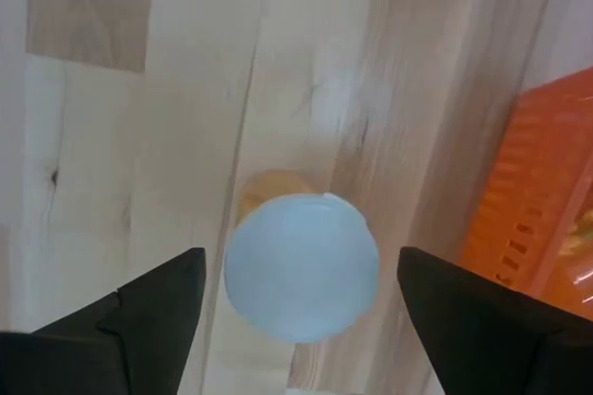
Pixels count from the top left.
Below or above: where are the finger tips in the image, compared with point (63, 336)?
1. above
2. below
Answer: 1. above
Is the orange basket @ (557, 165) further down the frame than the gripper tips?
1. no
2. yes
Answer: 1. no
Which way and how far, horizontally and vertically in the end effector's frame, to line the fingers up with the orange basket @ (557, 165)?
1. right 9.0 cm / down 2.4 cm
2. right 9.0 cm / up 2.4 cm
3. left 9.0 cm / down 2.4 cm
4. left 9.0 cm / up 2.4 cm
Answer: 2. right 9.0 cm / up 2.4 cm
